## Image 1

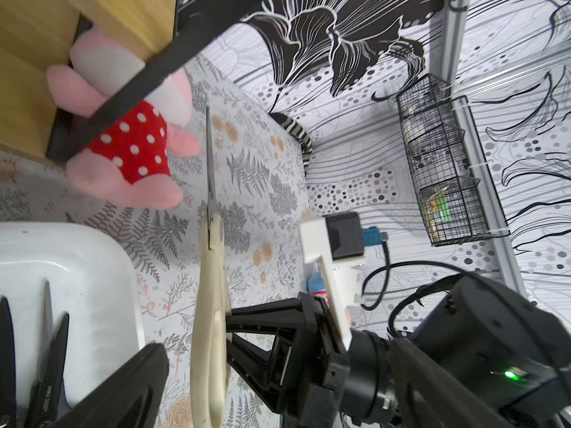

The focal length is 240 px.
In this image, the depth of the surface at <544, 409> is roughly 0.14m.
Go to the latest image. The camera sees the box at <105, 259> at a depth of 0.19m.
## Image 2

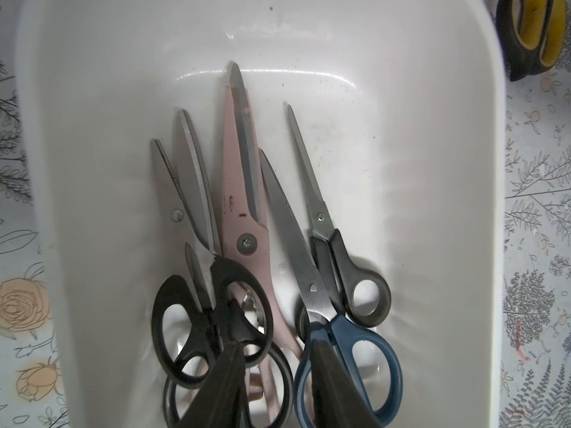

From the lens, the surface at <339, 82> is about 0.14m away.
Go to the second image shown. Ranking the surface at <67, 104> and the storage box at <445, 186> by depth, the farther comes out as the storage box at <445, 186>.
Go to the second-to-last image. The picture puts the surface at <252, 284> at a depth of 0.45m.
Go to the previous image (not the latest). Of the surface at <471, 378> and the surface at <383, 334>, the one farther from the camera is the surface at <383, 334>.
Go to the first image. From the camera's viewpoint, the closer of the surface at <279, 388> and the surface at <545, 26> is the surface at <279, 388>.
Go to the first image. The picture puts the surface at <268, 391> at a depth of 0.18m.
